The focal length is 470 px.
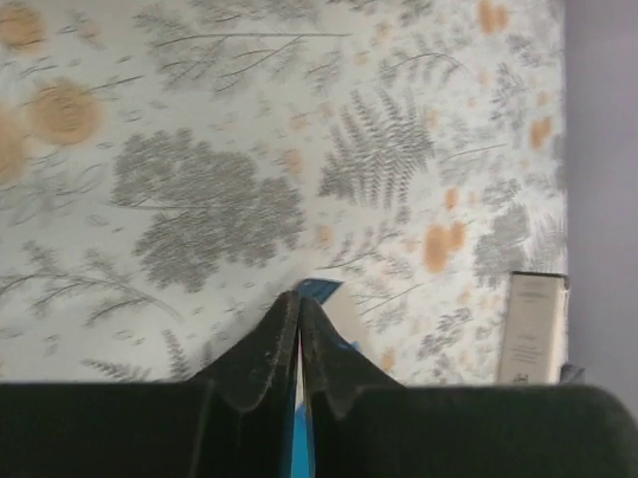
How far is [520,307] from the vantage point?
56.2cm

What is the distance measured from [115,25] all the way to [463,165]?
35.4 centimetres

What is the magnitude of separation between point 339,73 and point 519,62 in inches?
13.19

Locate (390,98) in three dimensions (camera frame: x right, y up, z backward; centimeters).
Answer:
(5.9, 11.6, -38.8)

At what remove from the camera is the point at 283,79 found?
1.000ft

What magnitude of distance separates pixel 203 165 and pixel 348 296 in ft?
0.40

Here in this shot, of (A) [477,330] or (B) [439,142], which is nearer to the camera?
(B) [439,142]

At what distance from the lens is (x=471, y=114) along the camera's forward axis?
488 mm

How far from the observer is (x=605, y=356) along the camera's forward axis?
2.448ft

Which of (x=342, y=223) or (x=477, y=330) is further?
(x=477, y=330)

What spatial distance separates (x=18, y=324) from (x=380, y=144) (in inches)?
11.11

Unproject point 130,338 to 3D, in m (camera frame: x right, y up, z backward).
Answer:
(-0.097, -0.052, -0.235)

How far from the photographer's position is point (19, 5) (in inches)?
7.76

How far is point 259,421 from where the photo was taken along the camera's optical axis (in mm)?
42

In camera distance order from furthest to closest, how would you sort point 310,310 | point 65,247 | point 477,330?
point 477,330, point 65,247, point 310,310

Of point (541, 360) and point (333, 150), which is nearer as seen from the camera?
point (333, 150)

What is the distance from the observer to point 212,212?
10.58 inches

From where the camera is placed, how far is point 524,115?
587 millimetres

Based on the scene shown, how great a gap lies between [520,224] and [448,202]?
0.584 ft

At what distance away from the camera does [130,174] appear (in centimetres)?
23.4

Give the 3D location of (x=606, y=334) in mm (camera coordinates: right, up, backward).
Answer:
(455, -151, -740)

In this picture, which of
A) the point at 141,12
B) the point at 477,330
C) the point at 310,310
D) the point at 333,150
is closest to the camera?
the point at 310,310

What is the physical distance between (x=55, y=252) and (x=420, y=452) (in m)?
0.22
